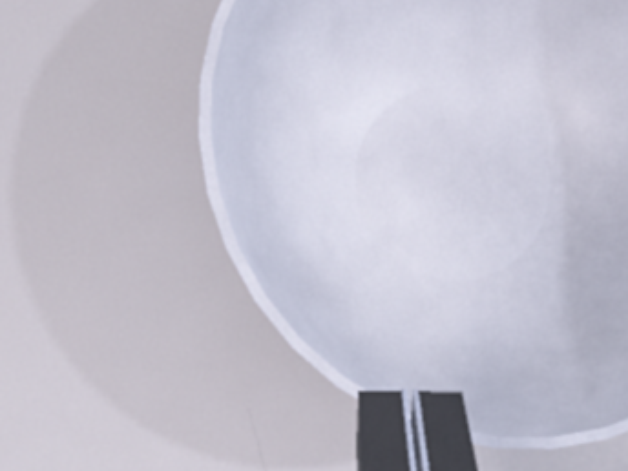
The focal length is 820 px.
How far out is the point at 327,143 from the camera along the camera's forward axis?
28.6 centimetres

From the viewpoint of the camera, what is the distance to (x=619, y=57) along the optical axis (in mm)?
287

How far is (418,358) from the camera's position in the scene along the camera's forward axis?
0.860ft

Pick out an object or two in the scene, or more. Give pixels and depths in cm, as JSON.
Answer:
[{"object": "bowl", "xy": [508, 132], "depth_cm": 29.8}]

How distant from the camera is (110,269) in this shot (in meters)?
0.276

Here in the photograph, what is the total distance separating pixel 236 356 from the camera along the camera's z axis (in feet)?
0.907

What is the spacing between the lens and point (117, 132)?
285 millimetres
